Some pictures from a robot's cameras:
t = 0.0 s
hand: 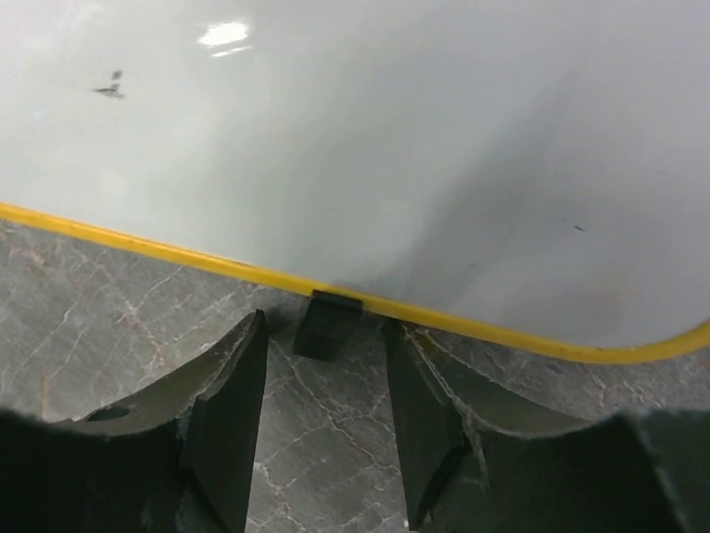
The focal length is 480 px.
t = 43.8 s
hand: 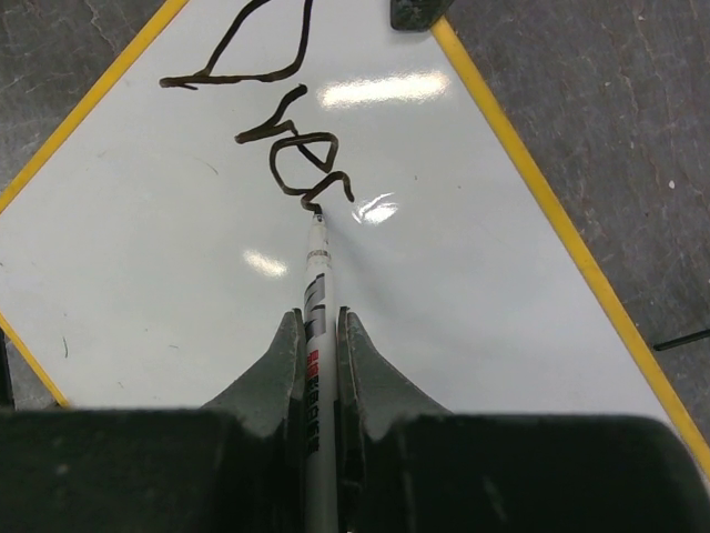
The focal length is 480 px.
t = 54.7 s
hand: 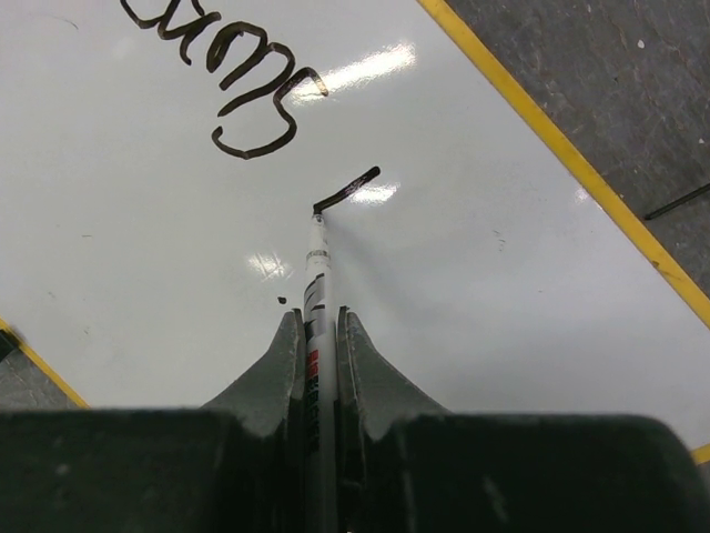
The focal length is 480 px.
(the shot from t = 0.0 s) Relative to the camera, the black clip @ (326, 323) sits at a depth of 14.6 cm.
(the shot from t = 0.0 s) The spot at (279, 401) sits 15.9 cm from the camera.
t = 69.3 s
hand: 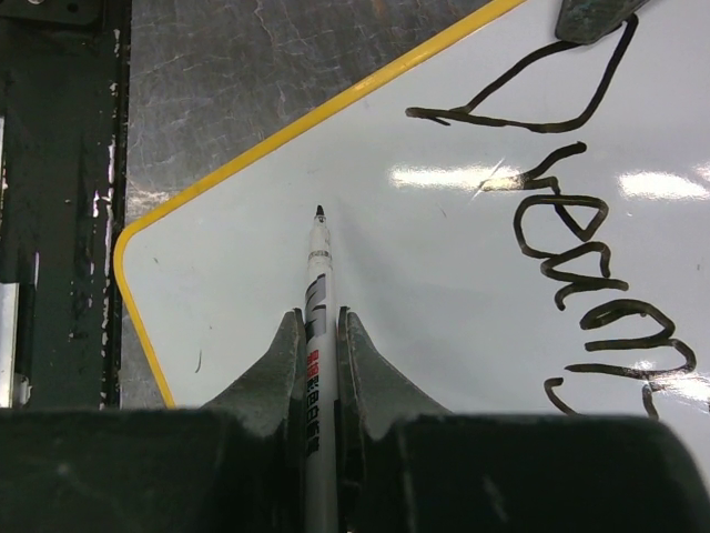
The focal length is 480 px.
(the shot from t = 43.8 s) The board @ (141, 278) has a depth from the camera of 22.4 cm.
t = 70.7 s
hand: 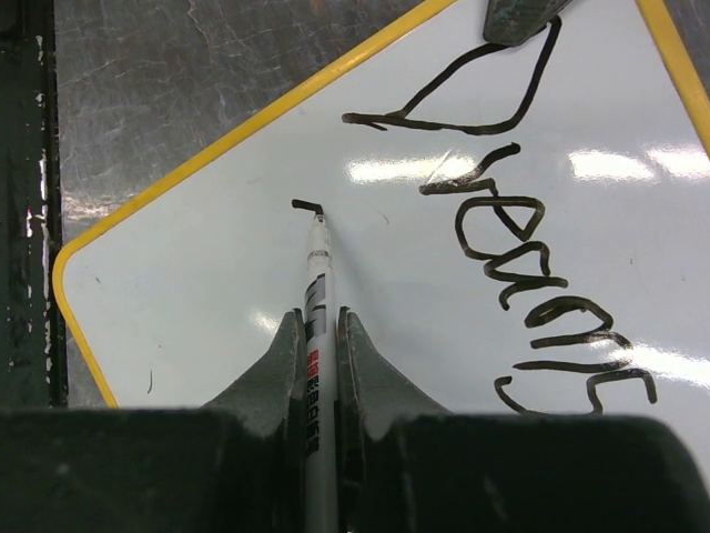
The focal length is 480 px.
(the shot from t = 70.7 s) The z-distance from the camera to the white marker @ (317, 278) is 15.7 cm.
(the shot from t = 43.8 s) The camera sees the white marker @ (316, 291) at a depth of 14.8 cm.
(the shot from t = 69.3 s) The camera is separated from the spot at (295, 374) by 9.1 cm.
